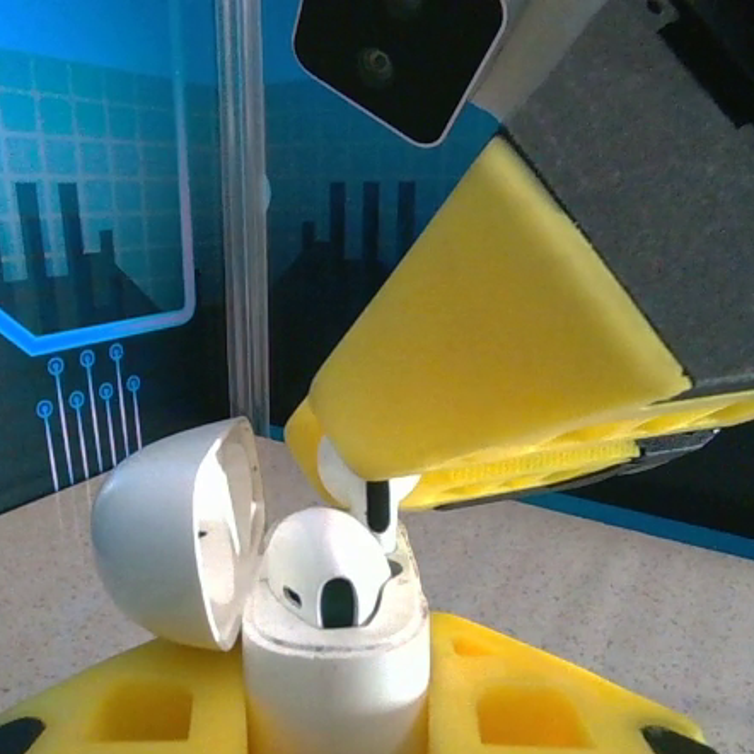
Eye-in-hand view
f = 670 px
Suppose the white earbud near (328, 570) and the lid switched positions. On which side of the lid would the white earbud near (328, 570) then be, right or left?
=> left
After trading the spots of the white earbud near (328, 570) and the lid, which way would the lid have moved in the picture, right or left?
=> right
